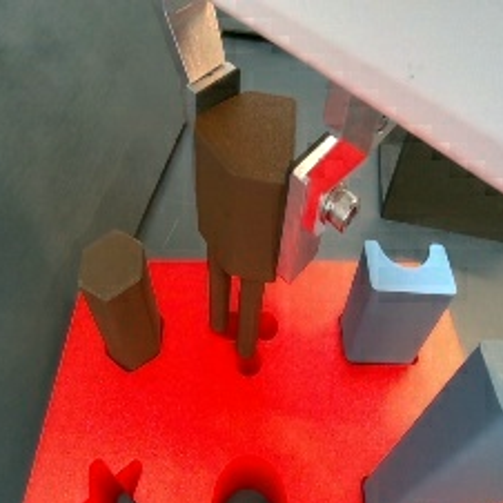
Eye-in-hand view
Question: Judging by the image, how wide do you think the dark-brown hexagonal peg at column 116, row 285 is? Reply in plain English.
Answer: About 2.9cm, judging by the image.

